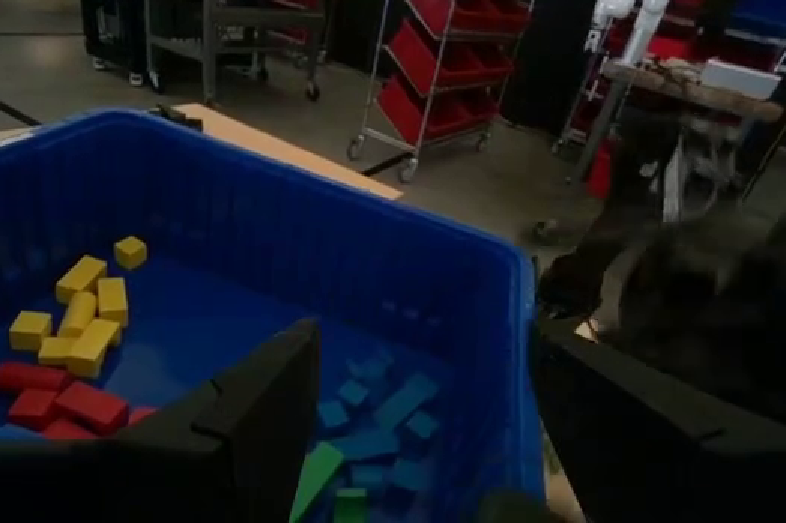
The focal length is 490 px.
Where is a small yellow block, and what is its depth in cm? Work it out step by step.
Position in the image: (29, 329)
Endpoints: (30, 311), (30, 349)
Size in the image = 349 − 311 = 38 px
Physical size ≈ 4.1 cm
Distance = focal length × physical size / size in the image = 490 × 4.1 / 38 = 52.9 cm
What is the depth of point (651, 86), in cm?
212.5
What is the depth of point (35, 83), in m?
3.062
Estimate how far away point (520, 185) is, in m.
3.258
